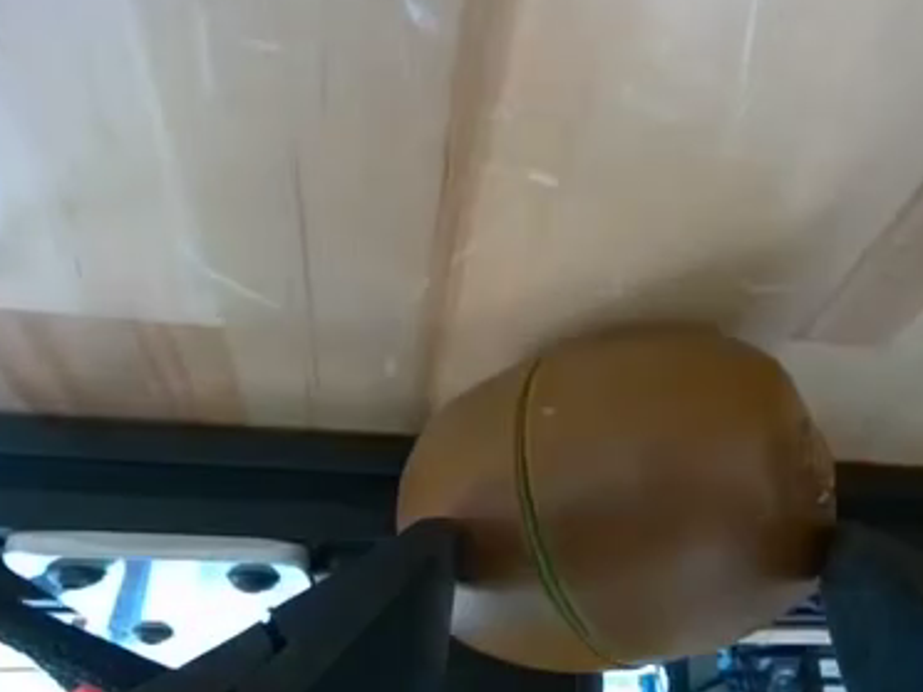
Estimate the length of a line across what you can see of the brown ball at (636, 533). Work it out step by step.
Actual size ~ 4.7 cm
Edge pixels: (544, 349), (696, 653)
Size in the image = sqrt((696 - 544)**2 + (653 - 349)**2) = 340 px
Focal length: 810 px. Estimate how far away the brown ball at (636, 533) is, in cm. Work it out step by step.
Distance from the camera = focal length * actual size / size in the image = 810 * 4.7 / 340 = 11.2 cm
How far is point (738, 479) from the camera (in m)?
0.102
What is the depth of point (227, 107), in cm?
8.3
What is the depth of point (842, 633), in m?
0.097
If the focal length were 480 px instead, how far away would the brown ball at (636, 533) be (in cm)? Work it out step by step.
Distance from the camera = focal length * actual size / size in the image = 480 * 4.7 / 340 = 6.6 cm
